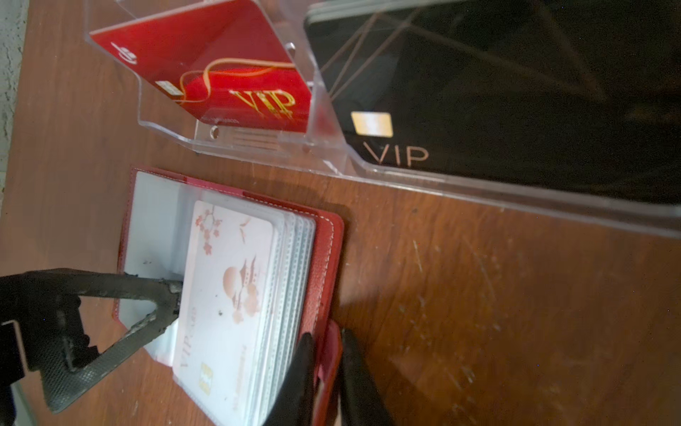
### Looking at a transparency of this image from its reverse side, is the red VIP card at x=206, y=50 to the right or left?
Right.

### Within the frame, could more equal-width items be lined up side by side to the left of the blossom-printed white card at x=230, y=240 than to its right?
No.

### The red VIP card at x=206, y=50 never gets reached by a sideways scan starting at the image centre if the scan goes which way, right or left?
Right.

